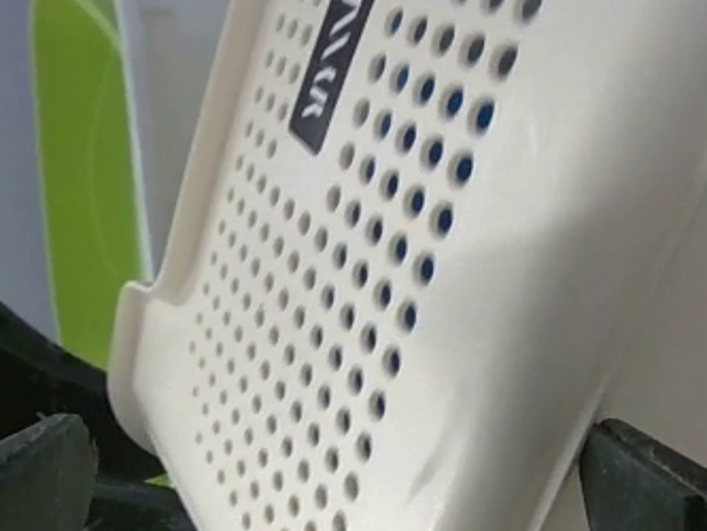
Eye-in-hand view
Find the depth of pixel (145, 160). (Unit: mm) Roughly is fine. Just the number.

470

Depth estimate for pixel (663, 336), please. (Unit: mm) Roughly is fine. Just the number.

144

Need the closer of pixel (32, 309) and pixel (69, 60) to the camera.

pixel (69, 60)

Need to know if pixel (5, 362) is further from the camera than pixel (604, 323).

yes

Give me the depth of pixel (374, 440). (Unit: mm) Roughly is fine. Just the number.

171

